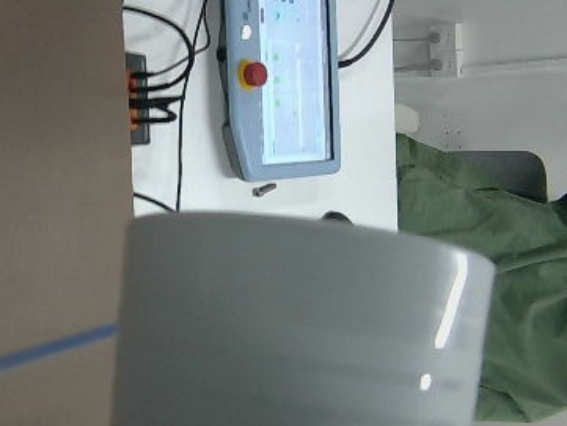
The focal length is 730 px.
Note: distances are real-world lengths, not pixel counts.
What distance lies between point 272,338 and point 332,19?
91.5cm

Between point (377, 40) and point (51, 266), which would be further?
point (377, 40)

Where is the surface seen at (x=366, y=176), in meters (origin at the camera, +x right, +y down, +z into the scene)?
(0.127, -0.056, 1.136)

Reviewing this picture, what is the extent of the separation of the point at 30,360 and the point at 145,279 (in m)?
0.438

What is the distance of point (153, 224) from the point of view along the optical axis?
0.121 meters

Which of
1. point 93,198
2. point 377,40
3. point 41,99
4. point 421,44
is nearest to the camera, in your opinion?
point 41,99

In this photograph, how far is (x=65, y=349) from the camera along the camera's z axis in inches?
21.35

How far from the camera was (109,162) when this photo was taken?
57.0 cm

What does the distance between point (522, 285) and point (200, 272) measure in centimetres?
140.4

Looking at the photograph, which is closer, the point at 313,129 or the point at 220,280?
the point at 220,280

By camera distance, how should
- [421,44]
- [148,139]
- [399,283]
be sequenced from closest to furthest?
[399,283], [148,139], [421,44]

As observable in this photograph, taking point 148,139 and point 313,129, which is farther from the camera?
point 313,129

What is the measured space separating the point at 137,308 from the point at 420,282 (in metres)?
0.046

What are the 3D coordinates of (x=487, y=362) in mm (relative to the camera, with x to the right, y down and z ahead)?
(391, 287, 1471)

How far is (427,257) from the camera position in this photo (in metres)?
0.113

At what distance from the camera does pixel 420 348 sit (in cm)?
11.3

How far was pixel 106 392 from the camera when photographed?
580 mm

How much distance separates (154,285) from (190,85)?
69.7 cm

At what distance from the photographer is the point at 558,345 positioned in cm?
143.9

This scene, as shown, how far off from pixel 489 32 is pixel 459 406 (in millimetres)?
2384

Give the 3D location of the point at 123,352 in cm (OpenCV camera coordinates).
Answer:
(-2.8, 2.4, 12.5)

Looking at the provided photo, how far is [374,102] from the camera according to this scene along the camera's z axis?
3.772 ft

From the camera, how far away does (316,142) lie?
37.52 inches
